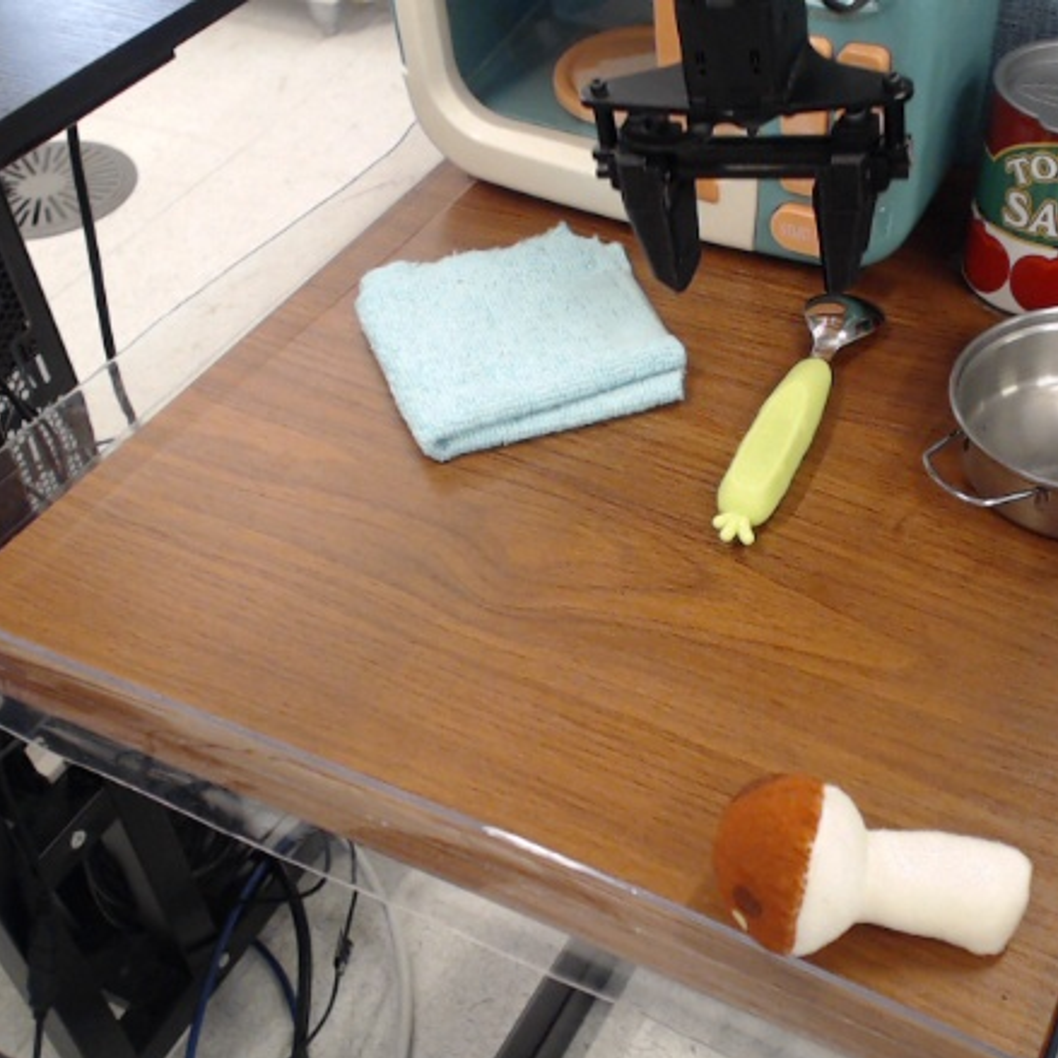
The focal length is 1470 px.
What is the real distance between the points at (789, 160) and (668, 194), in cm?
4.2
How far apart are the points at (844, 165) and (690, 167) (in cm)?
5.3
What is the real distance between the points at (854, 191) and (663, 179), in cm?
6.2
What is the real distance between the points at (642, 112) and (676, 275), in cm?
5.8
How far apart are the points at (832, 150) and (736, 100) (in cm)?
3.5
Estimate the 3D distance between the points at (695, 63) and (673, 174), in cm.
4.4
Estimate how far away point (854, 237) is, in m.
0.46
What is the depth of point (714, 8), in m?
0.42
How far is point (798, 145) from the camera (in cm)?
45.7
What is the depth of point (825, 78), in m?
0.45
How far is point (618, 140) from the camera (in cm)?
47.2
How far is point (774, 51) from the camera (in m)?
0.43
